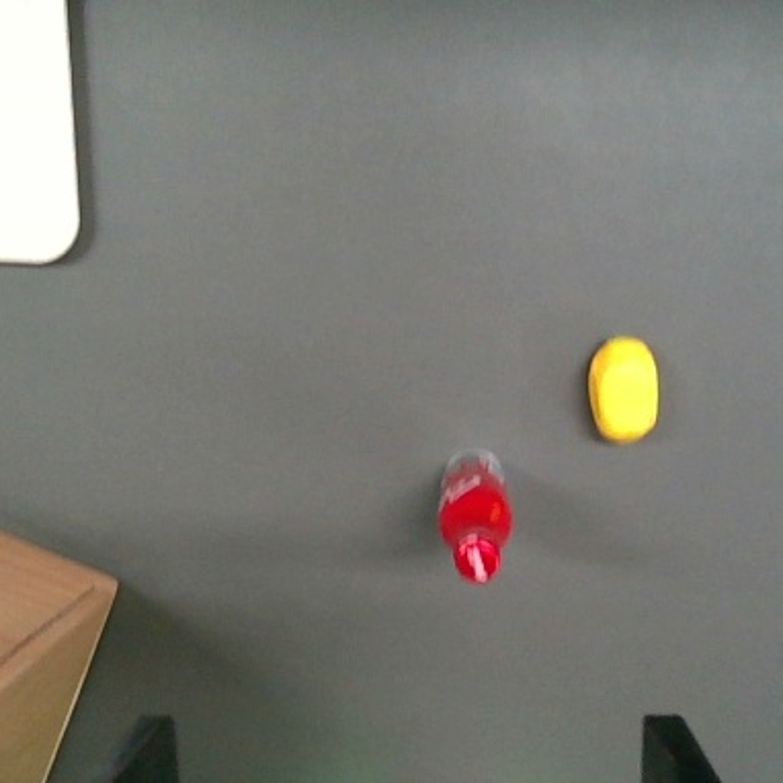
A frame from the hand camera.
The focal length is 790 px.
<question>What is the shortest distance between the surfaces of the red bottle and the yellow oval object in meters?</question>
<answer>0.081 m</answer>
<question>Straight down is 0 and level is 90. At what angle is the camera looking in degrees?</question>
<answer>10 deg</answer>
